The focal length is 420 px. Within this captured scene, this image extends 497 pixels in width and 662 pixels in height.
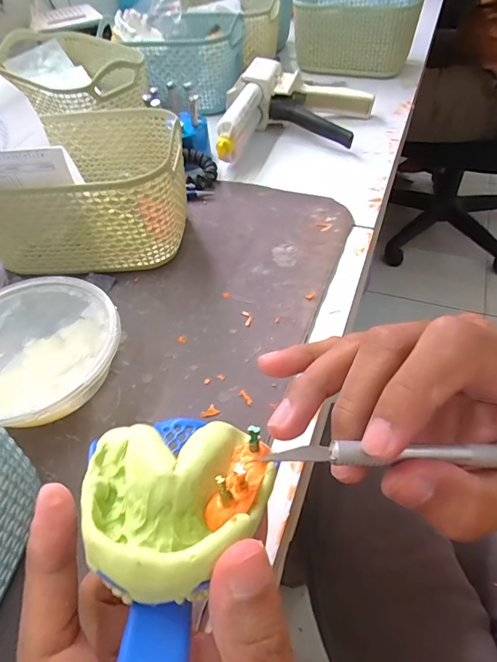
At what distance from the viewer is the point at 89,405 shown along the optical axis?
10.12 inches

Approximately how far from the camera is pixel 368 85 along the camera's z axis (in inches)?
22.29

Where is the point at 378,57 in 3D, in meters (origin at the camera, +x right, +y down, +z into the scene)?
(0.170, -0.357, 0.543)

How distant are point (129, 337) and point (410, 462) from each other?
210mm

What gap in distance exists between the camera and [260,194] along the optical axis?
0.397m

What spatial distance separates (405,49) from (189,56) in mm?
287

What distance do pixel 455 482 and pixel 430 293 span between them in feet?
4.497

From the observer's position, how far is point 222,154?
0.409m

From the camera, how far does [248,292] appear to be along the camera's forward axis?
0.312 meters

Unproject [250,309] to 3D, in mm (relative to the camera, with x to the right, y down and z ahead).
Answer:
(2, -15, 300)

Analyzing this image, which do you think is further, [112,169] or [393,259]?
[393,259]

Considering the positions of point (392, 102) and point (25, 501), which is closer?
point (25, 501)

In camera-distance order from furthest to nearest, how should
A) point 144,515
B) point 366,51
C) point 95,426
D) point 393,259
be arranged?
point 393,259 > point 366,51 > point 95,426 > point 144,515

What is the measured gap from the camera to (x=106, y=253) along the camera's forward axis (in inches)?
12.29

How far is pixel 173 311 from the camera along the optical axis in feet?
0.996

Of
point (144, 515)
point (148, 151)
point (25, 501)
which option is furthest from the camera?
point (148, 151)

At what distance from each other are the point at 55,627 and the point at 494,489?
0.144 meters

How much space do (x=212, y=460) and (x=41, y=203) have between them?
8.88 inches

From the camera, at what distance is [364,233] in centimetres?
35.7

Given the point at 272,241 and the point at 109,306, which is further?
the point at 272,241

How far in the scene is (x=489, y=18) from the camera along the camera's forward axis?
1.001m

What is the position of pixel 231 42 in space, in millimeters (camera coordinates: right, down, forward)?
(-19, -333, 479)

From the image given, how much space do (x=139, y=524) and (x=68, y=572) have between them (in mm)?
24
